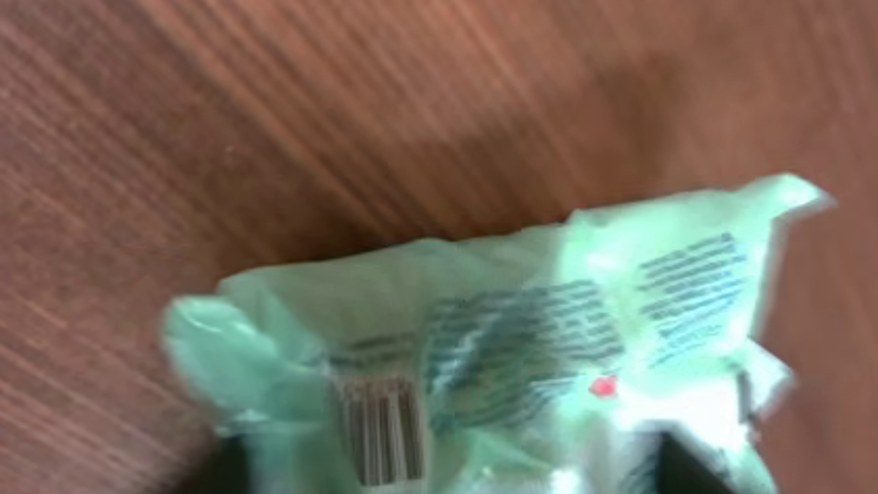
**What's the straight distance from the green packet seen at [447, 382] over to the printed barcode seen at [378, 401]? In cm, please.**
about 1.1 centimetres

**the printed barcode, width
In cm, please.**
about 1.0 centimetres

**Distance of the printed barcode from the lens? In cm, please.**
about 10.0 centimetres

